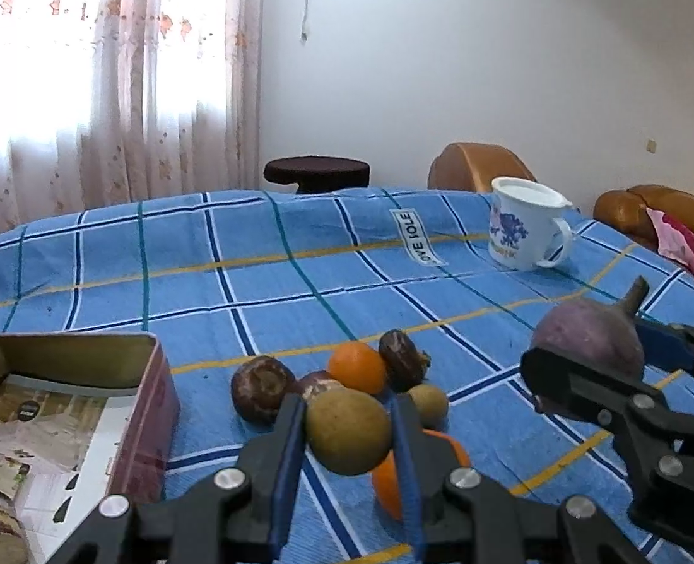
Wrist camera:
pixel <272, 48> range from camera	2198 millimetres
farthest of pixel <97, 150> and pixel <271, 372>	Pixel <97, 150>
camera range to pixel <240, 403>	195 millimetres
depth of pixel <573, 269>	428 millimetres
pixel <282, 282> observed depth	365 millimetres
